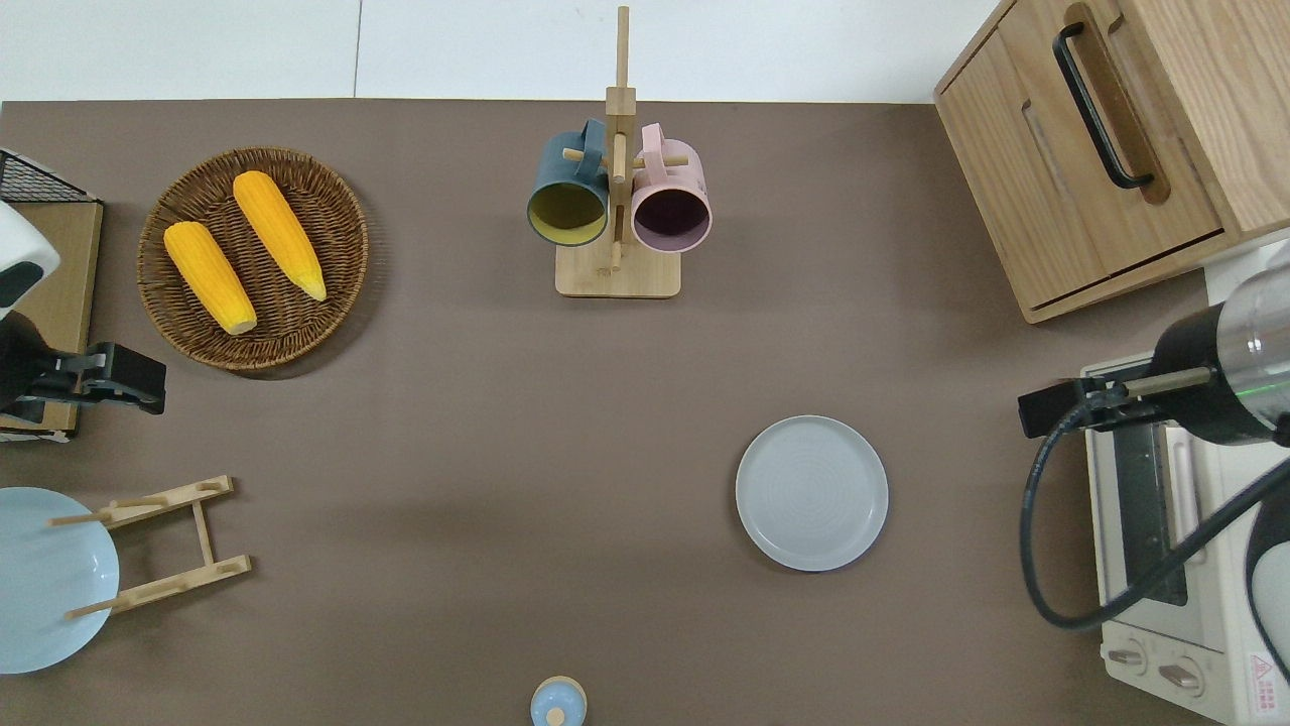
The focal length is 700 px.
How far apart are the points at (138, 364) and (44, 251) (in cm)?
11.6
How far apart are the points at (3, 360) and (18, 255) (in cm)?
7.3
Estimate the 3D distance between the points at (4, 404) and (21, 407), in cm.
12.3
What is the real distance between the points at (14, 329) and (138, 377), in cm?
7.7
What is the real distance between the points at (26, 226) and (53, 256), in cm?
2.1
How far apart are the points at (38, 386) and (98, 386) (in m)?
0.034
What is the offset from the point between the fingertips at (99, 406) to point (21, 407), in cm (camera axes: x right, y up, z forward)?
-3.9, 0.1, -2.5
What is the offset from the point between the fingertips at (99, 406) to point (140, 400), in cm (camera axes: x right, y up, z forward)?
6.0, 0.7, -3.7
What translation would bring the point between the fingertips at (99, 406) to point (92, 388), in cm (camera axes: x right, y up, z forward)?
4.0, 1.7, -5.7
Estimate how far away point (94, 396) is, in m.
0.492
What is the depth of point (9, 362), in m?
0.421
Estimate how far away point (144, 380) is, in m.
0.512
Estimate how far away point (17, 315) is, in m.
0.438
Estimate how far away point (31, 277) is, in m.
0.398
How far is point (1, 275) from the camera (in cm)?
38.3
